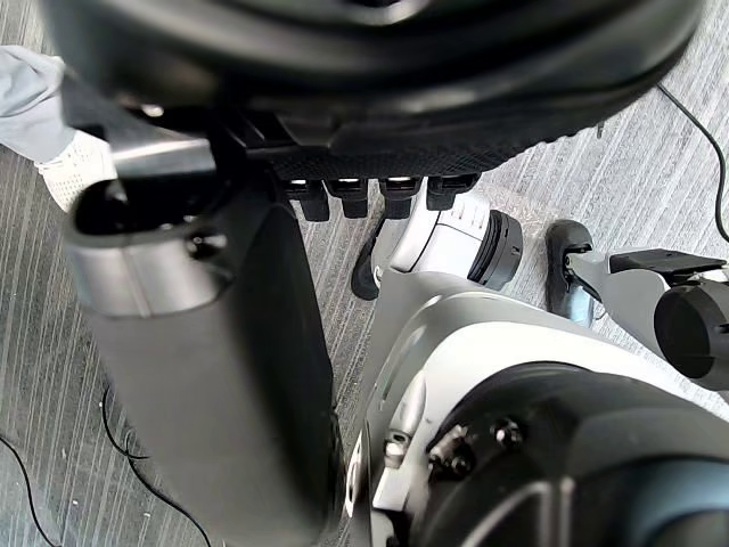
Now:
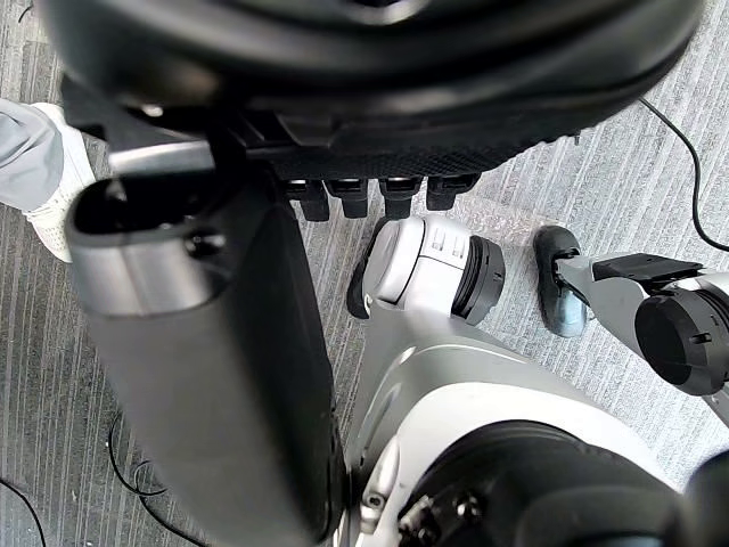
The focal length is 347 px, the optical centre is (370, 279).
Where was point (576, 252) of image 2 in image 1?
[589, 247]
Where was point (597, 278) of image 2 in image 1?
[614, 271]
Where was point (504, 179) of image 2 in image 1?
[521, 168]
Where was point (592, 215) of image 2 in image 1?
[608, 212]
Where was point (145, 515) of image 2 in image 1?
[132, 478]
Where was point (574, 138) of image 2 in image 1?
[597, 131]
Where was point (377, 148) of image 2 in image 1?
on the gripper
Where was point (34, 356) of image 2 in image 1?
[36, 310]
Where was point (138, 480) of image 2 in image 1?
[128, 443]
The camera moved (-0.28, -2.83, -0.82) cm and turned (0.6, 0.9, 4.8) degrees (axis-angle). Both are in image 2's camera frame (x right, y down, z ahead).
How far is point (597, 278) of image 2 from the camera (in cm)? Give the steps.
Match in image 1: (614, 271)
Lens distortion: small
With the camera's turn undone = (614, 271) rotated by (-0.6, -0.9, -4.8) degrees = (604, 255)
Parallax in y = 255 − 278 = -23 px
Pixels from centre = 255 − 279 = -24 px
Depth = (focal length × move down − pixels from centre × move ahead) ÷ parallax = (347 × (-2.83) − (-24) × (-0.82)) ÷ (-23) = (-982.01 − 19.68) ÷ (-23) = -1001.69 ÷ (-23) = 43.6 cm
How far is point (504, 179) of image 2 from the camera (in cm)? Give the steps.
Match in image 1: (521, 168)
Lens distortion: small
With the camera's turn undone = (521, 168) rotated by (-0.6, -0.9, -4.8) degrees = (505, 161)
Parallax in y = 161 − 179 = -18 px
Pixels from centre = 161 − 279 = -118 px
Depth = (focal length × move down − pixels from centre × move ahead) ÷ parallax = (347 × (-2.83) − (-118) × (-0.82)) ÷ (-18) = (-982.01 − 96.76) ÷ (-18) = -1078.77 ÷ (-18) = 59.9 cm
